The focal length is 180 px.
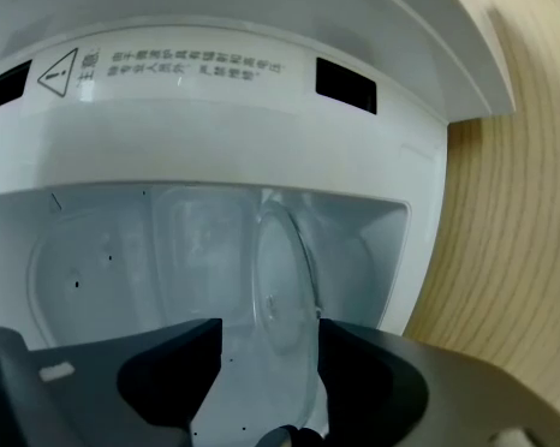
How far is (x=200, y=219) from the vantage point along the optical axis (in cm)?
27.9

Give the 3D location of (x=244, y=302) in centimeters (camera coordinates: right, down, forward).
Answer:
(-7.0, 15.7, 33.8)

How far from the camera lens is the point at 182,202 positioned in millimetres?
262

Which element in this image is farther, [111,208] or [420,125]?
[111,208]

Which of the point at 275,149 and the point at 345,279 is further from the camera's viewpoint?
the point at 345,279

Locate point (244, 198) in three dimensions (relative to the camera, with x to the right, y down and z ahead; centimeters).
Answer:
(-5.8, -4.1, 29.3)

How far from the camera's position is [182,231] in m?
0.272

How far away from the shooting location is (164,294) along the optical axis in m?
0.276

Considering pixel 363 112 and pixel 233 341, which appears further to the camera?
pixel 233 341

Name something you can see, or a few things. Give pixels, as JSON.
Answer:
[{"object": "clear glass turntable plate", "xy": [285, 275]}]

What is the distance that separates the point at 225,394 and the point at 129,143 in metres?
0.336

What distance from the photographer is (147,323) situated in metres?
0.215

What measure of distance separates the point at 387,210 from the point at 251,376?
1.051ft

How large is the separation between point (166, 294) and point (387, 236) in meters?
0.347

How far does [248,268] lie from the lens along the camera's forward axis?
327mm

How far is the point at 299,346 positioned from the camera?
0.154 m

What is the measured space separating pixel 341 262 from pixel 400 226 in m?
0.044

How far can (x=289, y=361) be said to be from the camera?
17.3 centimetres
